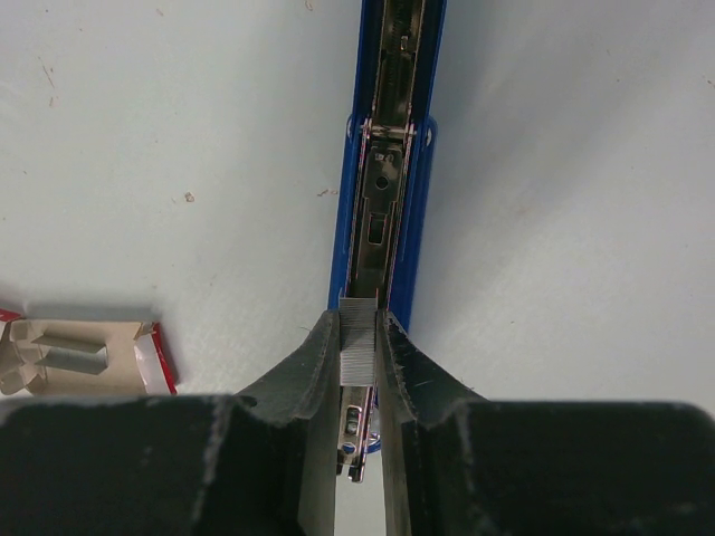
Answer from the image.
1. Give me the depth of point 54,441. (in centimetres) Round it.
Approximately 3 cm
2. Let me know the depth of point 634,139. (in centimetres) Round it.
Approximately 15 cm
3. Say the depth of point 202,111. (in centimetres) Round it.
Approximately 17 cm
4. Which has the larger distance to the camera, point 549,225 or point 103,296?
Point 103,296
